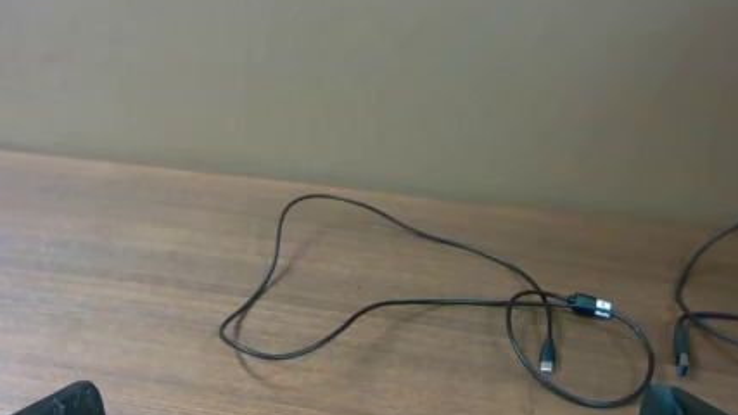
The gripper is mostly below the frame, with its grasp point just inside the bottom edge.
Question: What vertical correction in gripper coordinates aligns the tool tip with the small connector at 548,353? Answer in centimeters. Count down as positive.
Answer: 19.0

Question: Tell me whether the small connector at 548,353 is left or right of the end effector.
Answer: right

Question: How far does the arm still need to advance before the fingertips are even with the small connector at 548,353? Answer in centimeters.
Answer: 24.8

